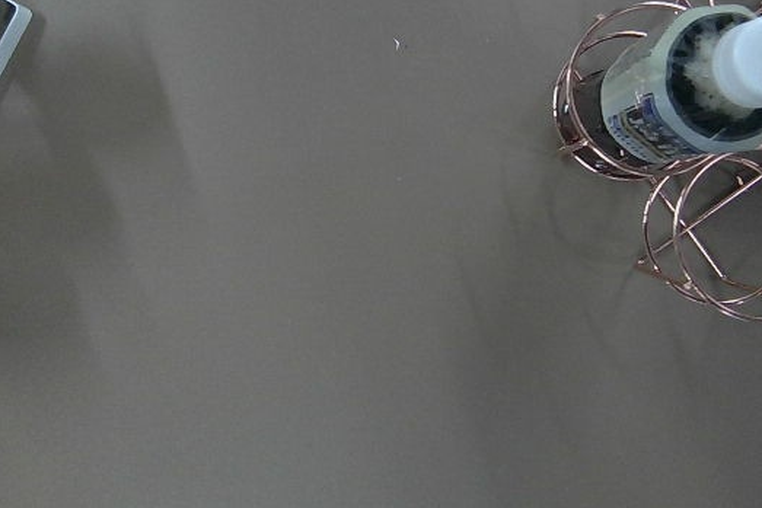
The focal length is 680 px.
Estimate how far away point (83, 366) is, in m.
0.441
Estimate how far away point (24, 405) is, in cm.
44.0
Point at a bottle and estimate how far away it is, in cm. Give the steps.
Location: (711, 82)
Opposite edges: (684, 11), (707, 152)
Size in pixels = sqrt((707 - 684)^2 + (152 - 11)^2) = 143 px
Actual size ≈ 5.8 cm
Distance = focal length * actual size / size in pixels = 680 * 5.8 / 143 = 27.6 cm
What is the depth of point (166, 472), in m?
0.438
